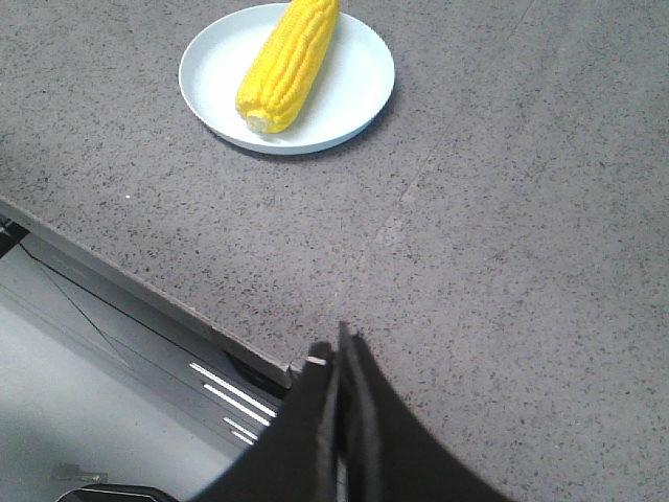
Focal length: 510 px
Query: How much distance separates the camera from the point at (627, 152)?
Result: Maybe 16.8in.
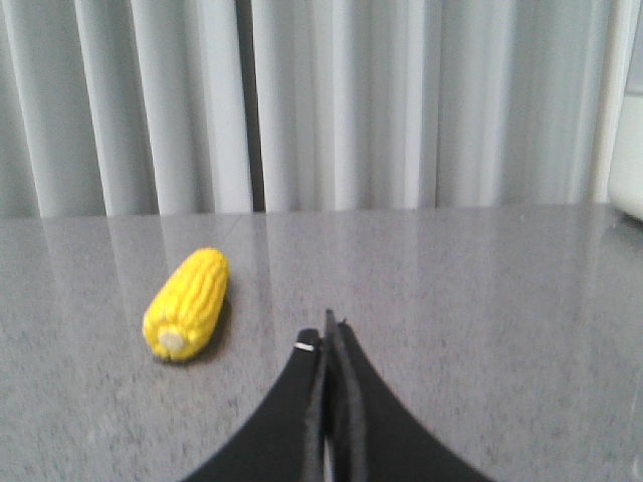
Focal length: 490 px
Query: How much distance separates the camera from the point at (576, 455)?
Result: Maybe 10.6in.
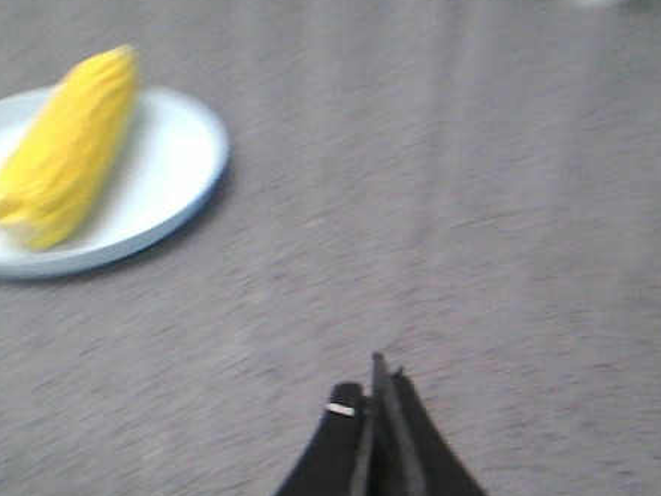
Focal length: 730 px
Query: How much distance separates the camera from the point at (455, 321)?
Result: Maybe 15.0in.
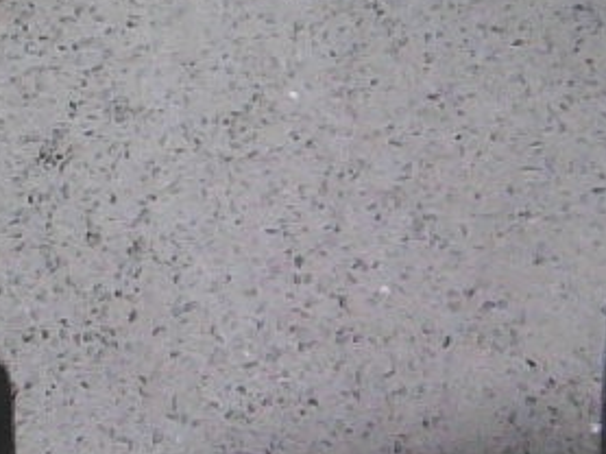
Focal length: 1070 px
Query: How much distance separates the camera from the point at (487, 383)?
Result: Maybe 10.2in.
